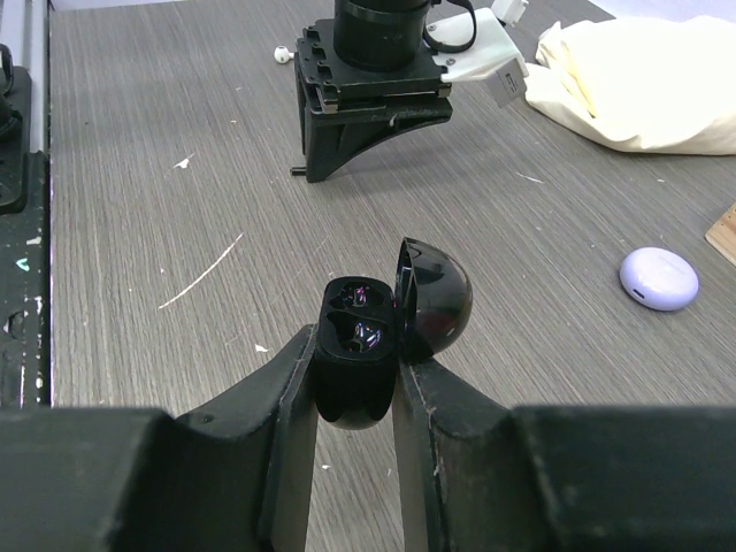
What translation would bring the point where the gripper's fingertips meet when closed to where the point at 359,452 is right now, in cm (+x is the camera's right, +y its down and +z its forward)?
(0.1, 7.2, 8.8)

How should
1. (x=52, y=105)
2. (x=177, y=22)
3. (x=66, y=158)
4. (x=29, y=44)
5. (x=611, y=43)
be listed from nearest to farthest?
(x=66, y=158)
(x=52, y=105)
(x=611, y=43)
(x=29, y=44)
(x=177, y=22)

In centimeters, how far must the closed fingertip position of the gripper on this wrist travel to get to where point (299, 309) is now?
14.5

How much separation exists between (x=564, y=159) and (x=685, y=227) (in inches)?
4.45

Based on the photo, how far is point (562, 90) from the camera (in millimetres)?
439

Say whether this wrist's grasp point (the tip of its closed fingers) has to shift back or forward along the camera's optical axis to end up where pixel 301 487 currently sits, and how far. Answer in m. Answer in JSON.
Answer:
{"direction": "back", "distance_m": 0.049}

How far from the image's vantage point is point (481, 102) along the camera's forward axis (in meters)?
0.456

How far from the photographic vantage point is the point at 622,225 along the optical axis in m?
0.359

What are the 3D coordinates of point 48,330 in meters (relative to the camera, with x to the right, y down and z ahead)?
(-0.188, 0.030, 0.269)

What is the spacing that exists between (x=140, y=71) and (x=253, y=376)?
18.22 inches

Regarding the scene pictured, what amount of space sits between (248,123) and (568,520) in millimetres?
426

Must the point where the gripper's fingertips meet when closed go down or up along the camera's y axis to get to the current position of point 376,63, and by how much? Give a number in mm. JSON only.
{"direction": "up", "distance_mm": 153}

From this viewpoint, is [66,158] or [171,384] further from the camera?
[66,158]

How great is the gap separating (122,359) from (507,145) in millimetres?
358

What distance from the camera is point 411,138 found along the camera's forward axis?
41.0cm

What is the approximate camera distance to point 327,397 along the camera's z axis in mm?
113

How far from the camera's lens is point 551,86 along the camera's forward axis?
0.444 meters

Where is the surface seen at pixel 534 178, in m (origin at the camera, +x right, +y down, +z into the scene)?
(0.149, -0.088, 0.388)

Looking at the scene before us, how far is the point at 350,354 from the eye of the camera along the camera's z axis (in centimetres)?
10.8

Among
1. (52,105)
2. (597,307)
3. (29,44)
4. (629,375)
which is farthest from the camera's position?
(29,44)

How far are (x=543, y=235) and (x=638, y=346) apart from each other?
0.104 meters

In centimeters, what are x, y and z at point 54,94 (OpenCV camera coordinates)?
(-28.5, -17.3, 41.5)

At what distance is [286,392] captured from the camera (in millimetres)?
90

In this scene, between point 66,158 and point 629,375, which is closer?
point 629,375

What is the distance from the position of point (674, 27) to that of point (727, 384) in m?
0.354

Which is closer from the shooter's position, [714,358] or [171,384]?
[171,384]

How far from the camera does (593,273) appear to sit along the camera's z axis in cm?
32.7
